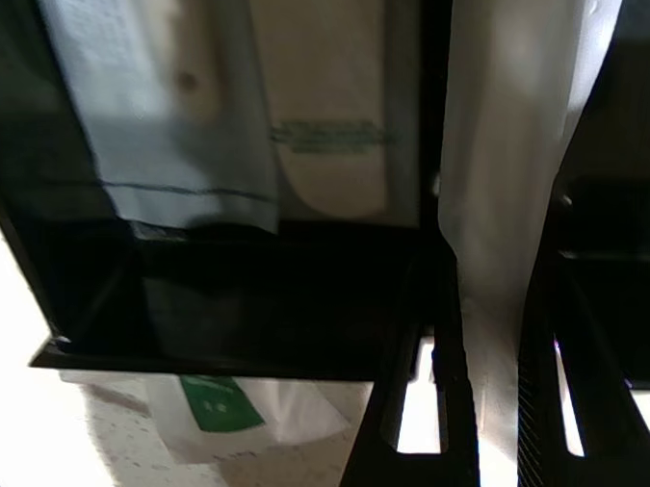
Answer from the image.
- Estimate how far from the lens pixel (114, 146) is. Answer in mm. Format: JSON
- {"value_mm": 151}
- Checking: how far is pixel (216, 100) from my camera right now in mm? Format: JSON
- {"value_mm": 140}
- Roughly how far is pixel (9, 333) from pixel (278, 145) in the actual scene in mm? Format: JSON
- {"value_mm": 137}
